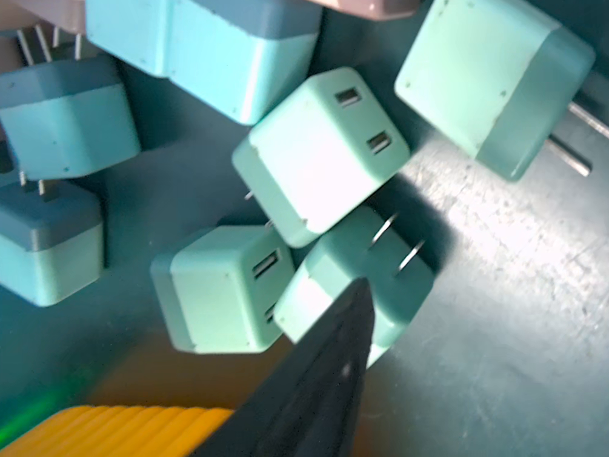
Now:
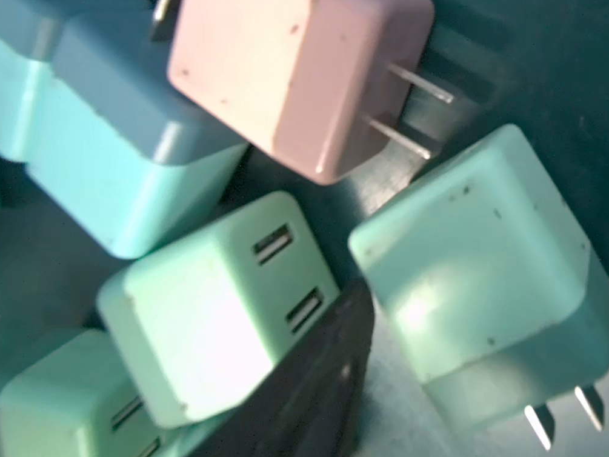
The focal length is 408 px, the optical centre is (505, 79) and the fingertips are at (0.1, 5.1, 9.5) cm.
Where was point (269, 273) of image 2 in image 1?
[350, 114]
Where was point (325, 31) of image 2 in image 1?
out of view
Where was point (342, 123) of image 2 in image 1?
out of view
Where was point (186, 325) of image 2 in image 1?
[298, 158]
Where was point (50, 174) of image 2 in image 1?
[185, 75]
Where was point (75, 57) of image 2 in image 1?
out of view
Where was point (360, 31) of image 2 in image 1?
out of view
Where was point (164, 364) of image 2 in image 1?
[285, 192]
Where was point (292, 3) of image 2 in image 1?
out of view
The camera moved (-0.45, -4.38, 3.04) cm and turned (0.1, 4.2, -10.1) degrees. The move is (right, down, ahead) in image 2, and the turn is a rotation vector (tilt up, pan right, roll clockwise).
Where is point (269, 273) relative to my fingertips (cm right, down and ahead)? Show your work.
In image 1: (350, 114)
Lens distortion: small
With the camera's turn undone = (350, 114) rotated by (-0.1, -4.2, 10.1) degrees = (311, 85)
Shift in y = 85 - 273 = -188 px
Pixels from centre = 85 - 79 = 6 px
Depth = (focal length × move down - pixels from centre × move ahead) / shift = (408 × (-4.38) - 6 × 3.04) / (-188) = (-1787.04 - 18.24) / (-188) = -1805.28 / (-188) = 9.6 cm
Right of the camera ≈ -5.6 cm
Down from the camera ≈ 4.3 cm
Offset = (right, down, depth) - fingertips = (-5.6, 4.3, 9.6) - (0.1, 5.1, 9.5) = (-5.7, -0.8, 0.1) cm
If I closed now, would that point be between the fingertips? no
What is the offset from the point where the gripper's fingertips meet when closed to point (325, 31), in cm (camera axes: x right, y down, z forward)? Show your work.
In image 1: out of view, so can't triangulate
Depth ≈ 7.8 cm
Right of the camera = (x - centre x) × depth / focal length = (325 - 505) × 7.8 / 408 = -3.4 cm
Down from the camera = (y - centre y) × depth / focal length = (31 - 79) × 7.8 / 408 = -0.9 cm
Offset = (right, down, depth) - fingertips = (-3.4, -0.9, 7.8) - (0.1, 5.1, 9.5) = (-3.5, -6.0, -1.7) cm
If I closed now, would that point be between the fingertips? no
